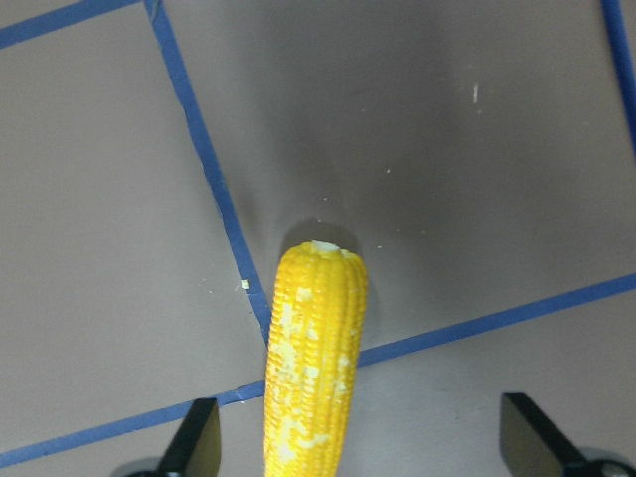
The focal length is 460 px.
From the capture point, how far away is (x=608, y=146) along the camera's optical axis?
0.865 feet

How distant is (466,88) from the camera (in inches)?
10.21

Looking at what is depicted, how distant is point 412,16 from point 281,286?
164 millimetres

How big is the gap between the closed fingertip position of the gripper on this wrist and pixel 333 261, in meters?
0.087

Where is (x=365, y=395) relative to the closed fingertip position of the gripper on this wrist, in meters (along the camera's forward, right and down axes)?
(0.133, 0.016, 0.041)

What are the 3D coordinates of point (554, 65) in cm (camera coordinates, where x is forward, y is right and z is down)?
(25.6, 13.0, -9.8)

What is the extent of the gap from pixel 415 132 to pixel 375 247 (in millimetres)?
71

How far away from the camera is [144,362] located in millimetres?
291

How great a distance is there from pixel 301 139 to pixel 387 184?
0.056m

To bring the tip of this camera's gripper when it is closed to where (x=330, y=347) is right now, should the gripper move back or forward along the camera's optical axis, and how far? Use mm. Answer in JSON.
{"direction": "forward", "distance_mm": 75}

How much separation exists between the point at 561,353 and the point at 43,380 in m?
0.327

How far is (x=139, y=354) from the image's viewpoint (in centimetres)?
29.0

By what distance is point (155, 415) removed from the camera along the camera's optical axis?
0.297 m

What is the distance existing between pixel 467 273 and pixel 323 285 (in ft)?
0.326

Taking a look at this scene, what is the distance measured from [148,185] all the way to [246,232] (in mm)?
63

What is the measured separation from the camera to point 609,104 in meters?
0.260

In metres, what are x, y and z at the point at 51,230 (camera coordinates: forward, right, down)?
(0.276, -0.162, -0.006)

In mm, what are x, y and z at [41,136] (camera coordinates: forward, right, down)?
(266, -162, -60)

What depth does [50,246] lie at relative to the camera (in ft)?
0.911

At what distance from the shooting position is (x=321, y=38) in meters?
0.256

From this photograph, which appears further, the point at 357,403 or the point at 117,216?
the point at 357,403

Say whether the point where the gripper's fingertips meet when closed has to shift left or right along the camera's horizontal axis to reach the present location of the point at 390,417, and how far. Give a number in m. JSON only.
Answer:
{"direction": "right", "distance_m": 0.032}

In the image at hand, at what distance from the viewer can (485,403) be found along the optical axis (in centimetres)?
29.2

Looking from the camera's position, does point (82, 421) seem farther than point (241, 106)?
Yes
